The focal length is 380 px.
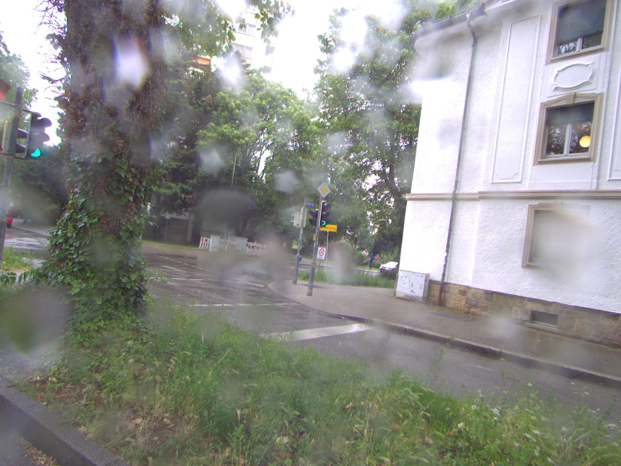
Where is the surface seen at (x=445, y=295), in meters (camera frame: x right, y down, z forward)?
(4.74, 2.10, 13.27)

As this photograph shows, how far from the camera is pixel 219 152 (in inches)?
1285

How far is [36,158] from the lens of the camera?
7.14 m

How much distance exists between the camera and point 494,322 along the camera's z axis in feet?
37.4

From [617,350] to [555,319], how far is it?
162cm

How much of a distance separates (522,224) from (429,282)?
3629mm

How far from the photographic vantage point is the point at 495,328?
33.6ft

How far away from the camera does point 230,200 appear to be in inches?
1299

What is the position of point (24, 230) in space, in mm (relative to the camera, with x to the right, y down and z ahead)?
(-5213, -49, 7055)

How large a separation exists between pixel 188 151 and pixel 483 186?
96.9 feet

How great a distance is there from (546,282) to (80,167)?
33.5m

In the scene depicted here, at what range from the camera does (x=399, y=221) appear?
78.9 feet

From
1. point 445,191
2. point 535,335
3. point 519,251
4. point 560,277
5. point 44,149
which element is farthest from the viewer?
point 445,191

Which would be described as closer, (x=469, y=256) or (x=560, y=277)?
(x=560, y=277)

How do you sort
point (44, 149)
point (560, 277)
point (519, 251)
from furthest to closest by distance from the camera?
point (519, 251) > point (560, 277) > point (44, 149)

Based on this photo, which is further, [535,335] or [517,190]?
[517,190]

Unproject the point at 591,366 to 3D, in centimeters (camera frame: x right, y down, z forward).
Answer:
(551, 250, 736)

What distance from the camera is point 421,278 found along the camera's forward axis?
13672mm

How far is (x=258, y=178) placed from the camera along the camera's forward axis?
37.7 m

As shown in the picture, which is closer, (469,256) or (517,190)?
(517,190)

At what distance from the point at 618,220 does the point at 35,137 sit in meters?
13.3

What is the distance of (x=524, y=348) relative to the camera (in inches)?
320

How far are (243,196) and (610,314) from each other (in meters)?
29.1
